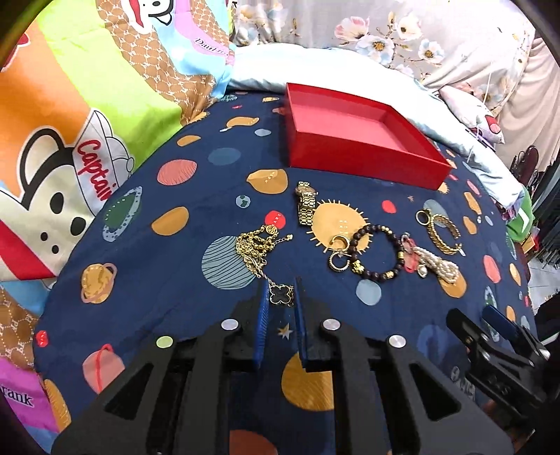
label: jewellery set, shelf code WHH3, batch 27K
Estimate the real-world distance between the spot at pixel (141, 149) and the gold watch seen at (306, 203). Use cm.
Answer:
Roughly 22.2 centimetres in a straight line.
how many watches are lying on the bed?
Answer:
there's one watch.
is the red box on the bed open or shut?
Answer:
open
Now determine: the spot at pixel (282, 53) or the gold watch seen at (306, 203), which is farther from the camera?
Answer:
Probably the spot at pixel (282, 53).
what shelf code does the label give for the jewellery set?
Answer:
shelf code WHH3
Can you see whether the spot at pixel (423, 315) or the spot at pixel (298, 412) is farther from the camera?
Answer:
The spot at pixel (423, 315) is further away.
The spot at pixel (100, 242) and the spot at pixel (411, 201): which of them is farther from the lens?
Answer:
That would be the spot at pixel (411, 201).
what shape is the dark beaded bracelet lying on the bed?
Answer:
a round loop
